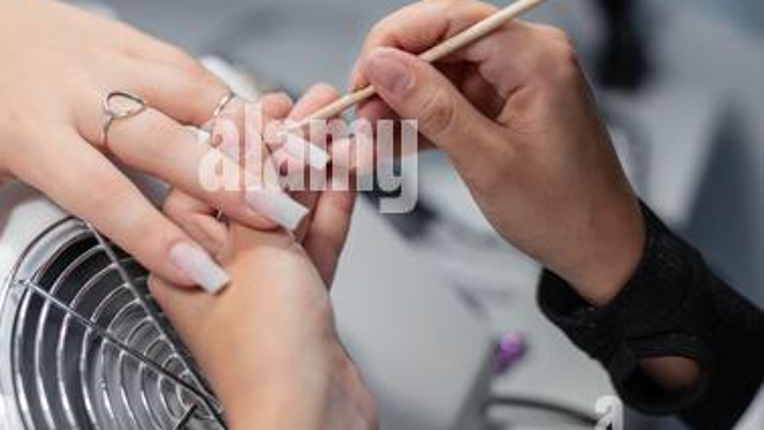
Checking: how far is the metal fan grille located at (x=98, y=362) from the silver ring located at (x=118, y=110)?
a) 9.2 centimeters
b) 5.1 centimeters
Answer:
a
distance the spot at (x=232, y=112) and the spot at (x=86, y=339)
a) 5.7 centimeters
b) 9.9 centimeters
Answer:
b
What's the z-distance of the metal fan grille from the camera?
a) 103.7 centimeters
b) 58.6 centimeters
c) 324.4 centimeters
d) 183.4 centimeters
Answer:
b
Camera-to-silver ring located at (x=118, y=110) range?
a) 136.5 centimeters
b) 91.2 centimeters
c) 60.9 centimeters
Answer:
c
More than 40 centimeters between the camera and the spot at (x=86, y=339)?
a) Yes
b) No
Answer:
a
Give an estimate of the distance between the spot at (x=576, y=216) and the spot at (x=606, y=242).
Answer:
1.7 centimeters
